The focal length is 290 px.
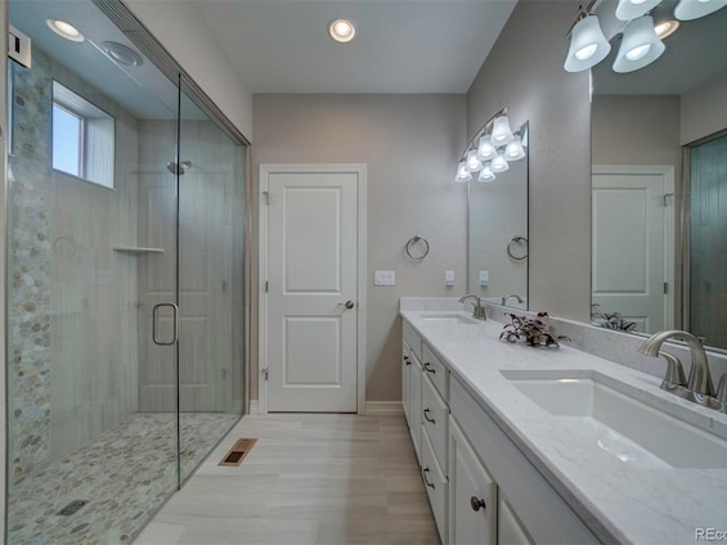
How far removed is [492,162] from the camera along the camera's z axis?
1.92m

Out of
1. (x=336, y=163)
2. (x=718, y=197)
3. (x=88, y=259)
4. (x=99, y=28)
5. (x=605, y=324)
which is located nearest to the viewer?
(x=718, y=197)

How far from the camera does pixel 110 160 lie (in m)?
1.84

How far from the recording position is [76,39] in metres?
1.33

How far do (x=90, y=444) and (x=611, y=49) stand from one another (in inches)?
121

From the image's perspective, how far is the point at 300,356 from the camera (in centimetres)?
254

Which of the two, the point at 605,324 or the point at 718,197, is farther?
the point at 605,324

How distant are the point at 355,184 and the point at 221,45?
51.9 inches

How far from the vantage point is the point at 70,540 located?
1.22 m

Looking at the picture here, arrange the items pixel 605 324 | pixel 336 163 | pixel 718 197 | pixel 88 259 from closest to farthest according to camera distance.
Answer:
pixel 718 197
pixel 605 324
pixel 88 259
pixel 336 163

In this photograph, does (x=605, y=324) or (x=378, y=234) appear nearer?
(x=605, y=324)

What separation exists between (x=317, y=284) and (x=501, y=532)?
2.04m

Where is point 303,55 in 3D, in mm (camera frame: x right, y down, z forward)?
(-437, -1571, 2107)

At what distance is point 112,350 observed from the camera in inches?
73.6

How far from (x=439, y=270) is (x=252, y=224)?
1670 mm

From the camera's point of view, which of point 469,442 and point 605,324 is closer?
point 469,442

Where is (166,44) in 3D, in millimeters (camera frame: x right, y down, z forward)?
(-986, -1145, 1466)

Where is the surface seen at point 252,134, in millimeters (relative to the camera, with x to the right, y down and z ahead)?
(-962, -1204, 2537)

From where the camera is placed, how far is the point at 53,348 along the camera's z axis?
4.88ft

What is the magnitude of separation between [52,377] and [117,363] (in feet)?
1.35

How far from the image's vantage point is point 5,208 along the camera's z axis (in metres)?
0.81

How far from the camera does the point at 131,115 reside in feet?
6.10

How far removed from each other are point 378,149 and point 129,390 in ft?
8.40
